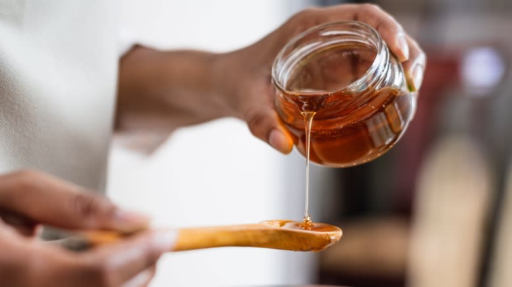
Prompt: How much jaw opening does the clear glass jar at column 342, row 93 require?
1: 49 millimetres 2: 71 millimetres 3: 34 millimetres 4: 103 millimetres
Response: 2

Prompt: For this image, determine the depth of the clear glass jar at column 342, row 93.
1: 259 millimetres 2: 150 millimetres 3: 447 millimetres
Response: 3

